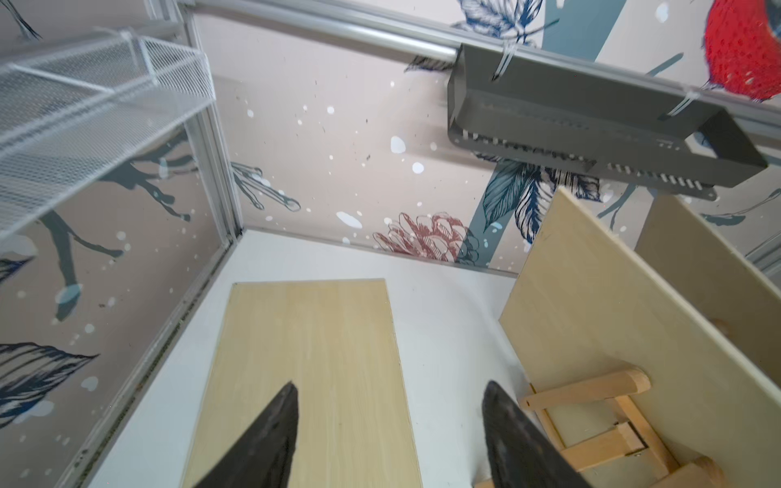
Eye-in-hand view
I need to move sideways to line up with the board at (310, 332), and the move is 14 centimeters left.
Along the gripper's pointing direction, the board at (310, 332) lies ahead of the fingertips by 30 centimeters.
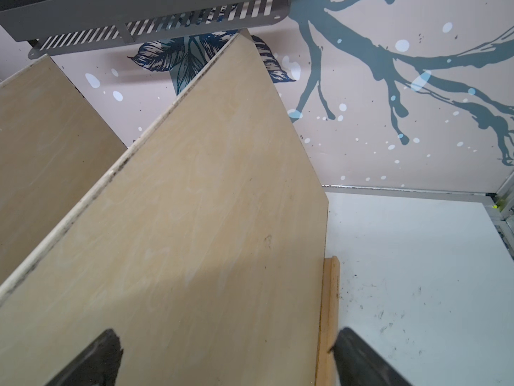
I need to move sideways to line up with the smooth plywood board at (185, 259), and the move is 3 centimeters left.
Along the gripper's pointing direction, the smooth plywood board at (185, 259) lies ahead of the fingertips by 6 centimeters.
